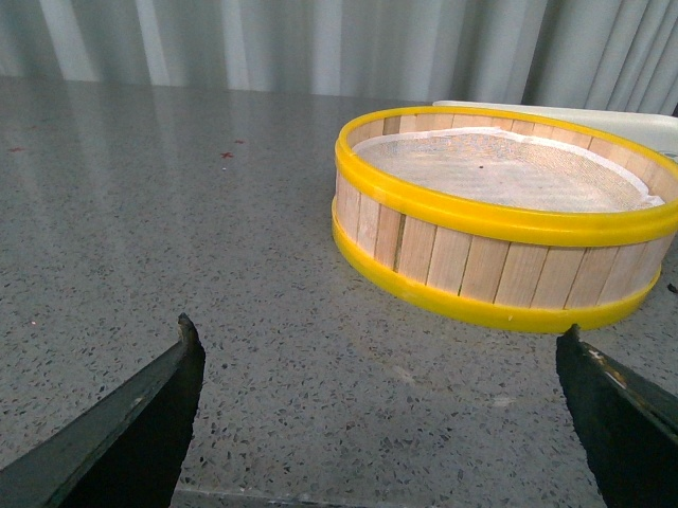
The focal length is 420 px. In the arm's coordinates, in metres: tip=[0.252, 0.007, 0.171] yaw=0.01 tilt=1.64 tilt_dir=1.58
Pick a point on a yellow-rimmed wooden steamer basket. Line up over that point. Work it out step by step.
Yellow-rimmed wooden steamer basket: pixel (474, 261)
Where the gripper would land: below the image
Gap right in the image: about 0.060 m
Gap up in the image: about 0.105 m
Image right, in the arm's axes = (cos(yaw), sin(yaw)) = (cos(0.01), sin(0.01)) = (1.000, 0.010)
Image up, in the arm's axes = (-sin(yaw), cos(yaw)) = (-0.010, 1.000)
Move = gap right * image right + gap up * image up = 0.060 * (1.000, 0.010) + 0.105 * (-0.010, 1.000) = (0.059, 0.106) m
Target = tip + move = (0.252, 0.007) + (0.059, 0.106) = (0.311, 0.113) m
Length of the move = sqrt(0.059^2 + 0.106^2) = 0.121 m
Lined up before the move (within 0.02 m)? 0.121 >= 0.02, so no
